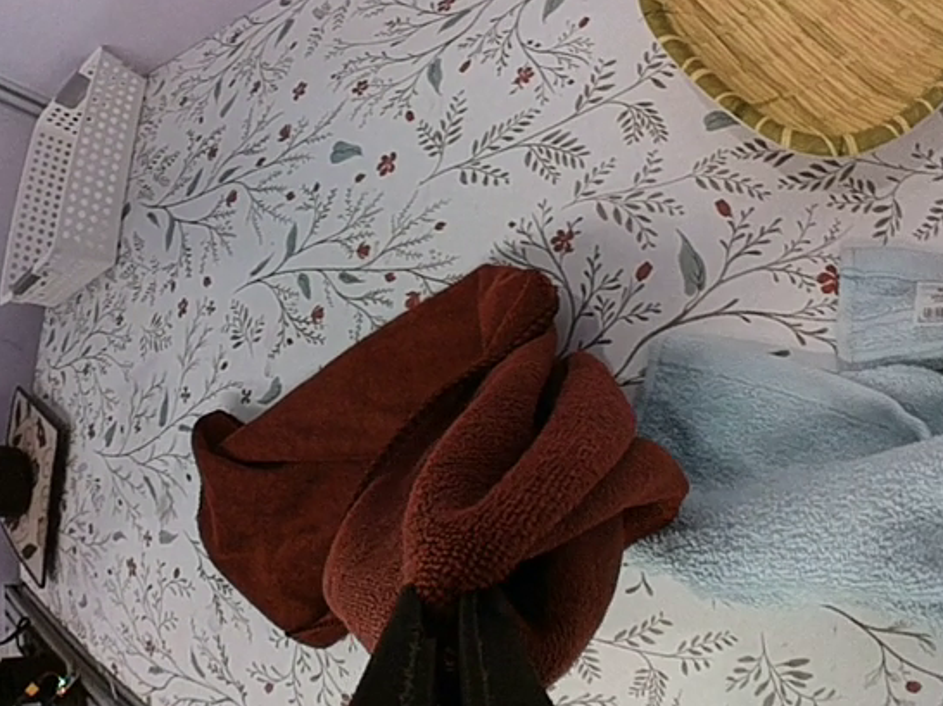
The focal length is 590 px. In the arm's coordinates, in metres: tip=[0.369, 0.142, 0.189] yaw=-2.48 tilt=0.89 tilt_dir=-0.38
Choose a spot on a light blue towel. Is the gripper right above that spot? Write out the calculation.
Light blue towel: pixel (841, 484)
Where the gripper would land: (662, 515)
Offset right in the picture ≈ 0.077 m
Offset up in the picture ≈ 0.008 m
Picture right, in the arm's axes = (cos(yaw), sin(yaw)) = (cos(-2.48), sin(-2.48)) = (-0.789, -0.614)
Picture up, in the arm's axes = (-sin(yaw), cos(yaw)) = (0.614, -0.789)
Move = offset right · picture right + offset up · picture up = 0.077 · (-0.789, -0.614) + 0.008 · (0.614, -0.789) = (-0.056, -0.054) m
Target = tip + move = (0.369, 0.142) + (-0.056, -0.054) = (0.313, 0.088) m
Length of the move = √((-0.056)² + (-0.054)²) = 0.078 m
Lined up (within 0.02 m)? 0.078 ≥ 0.02, so no
